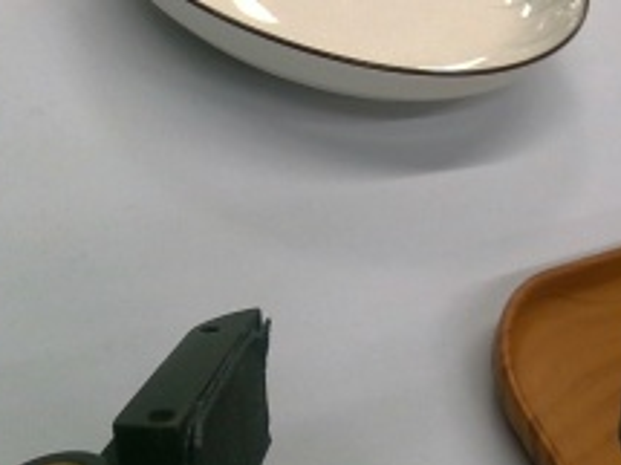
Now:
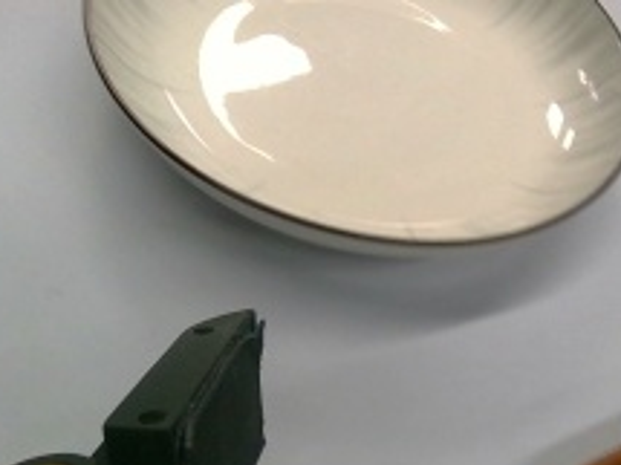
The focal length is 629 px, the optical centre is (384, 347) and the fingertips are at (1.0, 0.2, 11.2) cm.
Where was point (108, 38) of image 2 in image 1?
out of view
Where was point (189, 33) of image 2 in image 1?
out of view
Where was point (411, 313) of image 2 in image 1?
[387, 160]
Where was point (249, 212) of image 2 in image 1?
[235, 45]
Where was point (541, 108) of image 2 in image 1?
out of view
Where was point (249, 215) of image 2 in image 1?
[235, 51]
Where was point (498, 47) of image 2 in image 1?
out of view
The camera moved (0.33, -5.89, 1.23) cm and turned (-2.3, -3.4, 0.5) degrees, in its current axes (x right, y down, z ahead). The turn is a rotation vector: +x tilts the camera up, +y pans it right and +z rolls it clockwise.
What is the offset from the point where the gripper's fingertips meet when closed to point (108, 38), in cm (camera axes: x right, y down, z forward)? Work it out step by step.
In image 1: out of view, so can't triangulate
Depth by eye ≈ 18.7 cm
Right of the camera = (x - centre x) × depth / focal length = (108 - 384) × 18.7 / 629 = -8.2 cm
Down from the camera = (y - centre y) × depth / focal length = (38 - 347) × 18.7 / 629 = -9.2 cm
Offset = (right, down, depth) - fingertips = (-8.2, -9.2, 18.7) - (1.0, 0.2, 11.2) = (-9.2, -9.4, 7.5) cm
Between the fingers? no
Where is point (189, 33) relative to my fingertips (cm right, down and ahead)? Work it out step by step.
In image 1: out of view, so can't triangulate
Depth by eye ≈ 22.2 cm
Right of the camera ≈ -7.0 cm
Down from the camera ≈ -11.2 cm
Offset = (right, down, depth) - fingertips = (-7.0, -11.2, 22.2) - (1.0, 0.2, 11.2) = (-8.0, -11.4, 11.0) cm
Between the fingers? no
